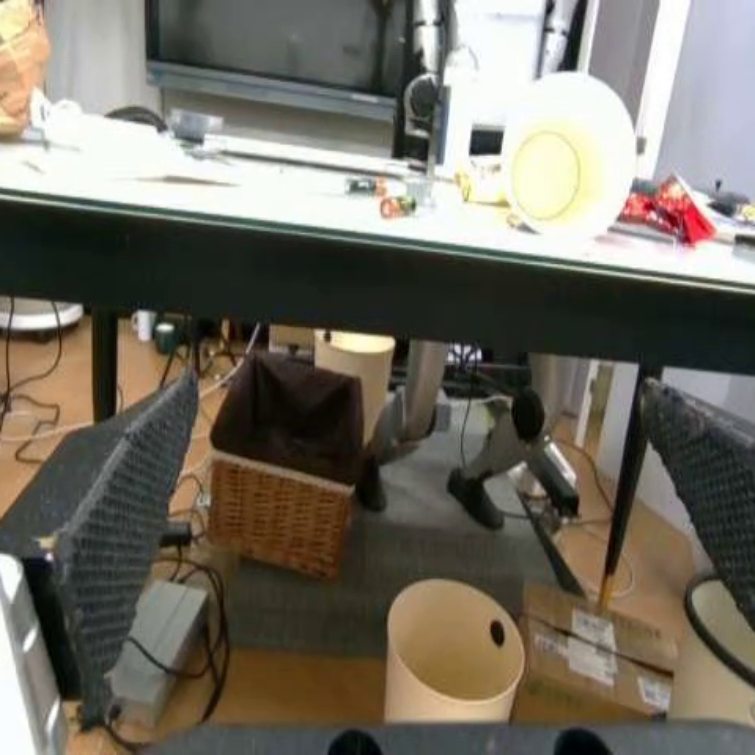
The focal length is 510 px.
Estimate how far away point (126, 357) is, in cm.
230.6
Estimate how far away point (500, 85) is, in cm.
109.0
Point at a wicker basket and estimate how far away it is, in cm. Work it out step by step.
Position in the image: (276, 515)
Edge pixels: (211, 498), (343, 534)
Span in pixels = sqrt((343 - 211)^2 + (534 - 498)^2) = 137 px
True span: about 28.8 cm
Distance = focal length * true span / span in pixels = 510 * 28.8 / 137 = 107.2 cm
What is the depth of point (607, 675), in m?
0.875
